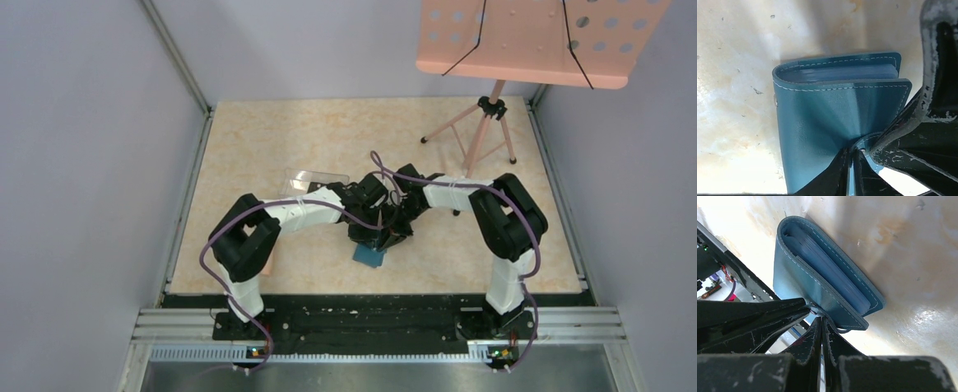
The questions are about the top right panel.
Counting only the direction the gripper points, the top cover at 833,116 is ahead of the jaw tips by 6 mm.
